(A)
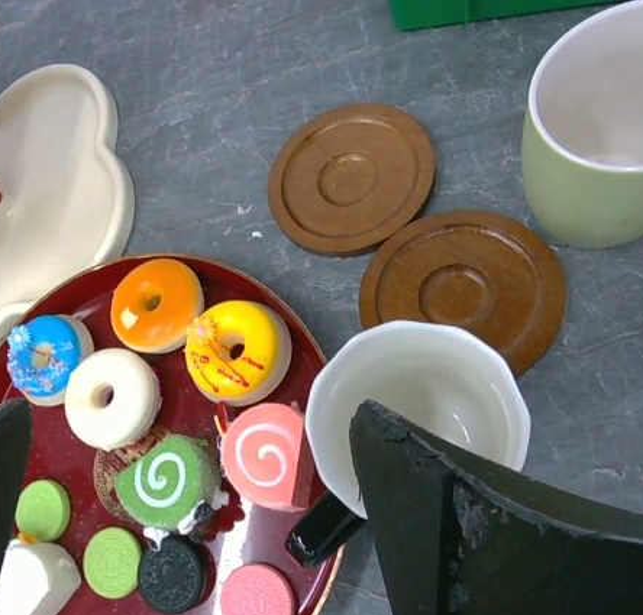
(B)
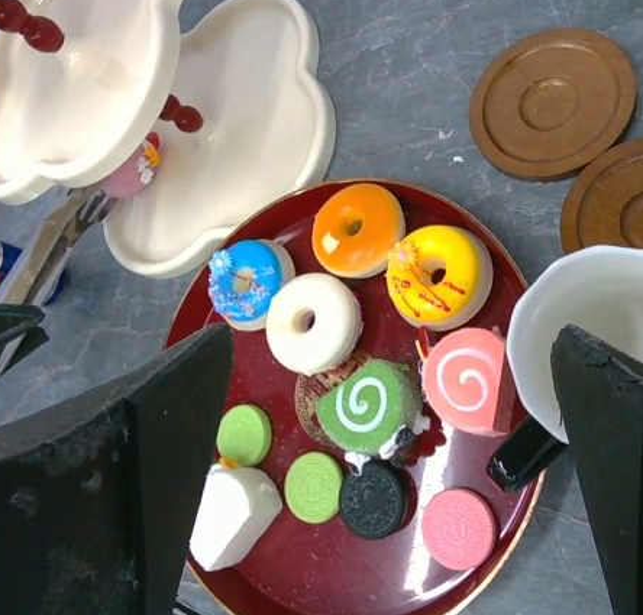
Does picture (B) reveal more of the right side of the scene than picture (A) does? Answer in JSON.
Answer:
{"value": "no"}
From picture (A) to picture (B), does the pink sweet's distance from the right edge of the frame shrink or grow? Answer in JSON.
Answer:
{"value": "shrink"}
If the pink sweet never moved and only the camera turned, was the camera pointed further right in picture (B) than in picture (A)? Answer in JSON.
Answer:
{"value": "no"}
